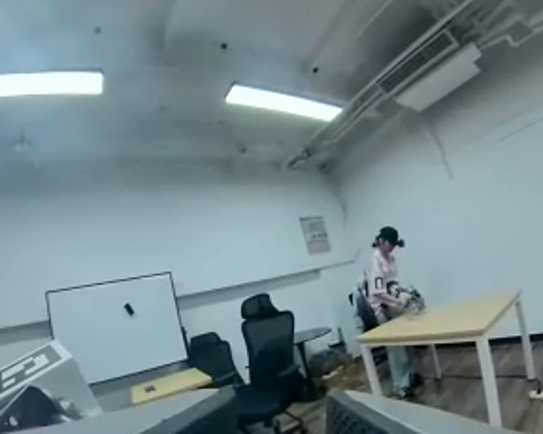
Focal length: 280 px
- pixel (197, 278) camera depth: 10.4 ft.
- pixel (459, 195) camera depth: 9.8 ft.
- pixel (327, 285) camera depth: 13.2 ft.
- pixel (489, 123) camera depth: 8.7 ft.
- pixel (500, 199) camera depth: 8.4 ft.
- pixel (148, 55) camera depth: 7.8 ft.
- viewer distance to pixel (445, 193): 10.3 ft.
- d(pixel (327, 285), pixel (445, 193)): 6.7 ft.
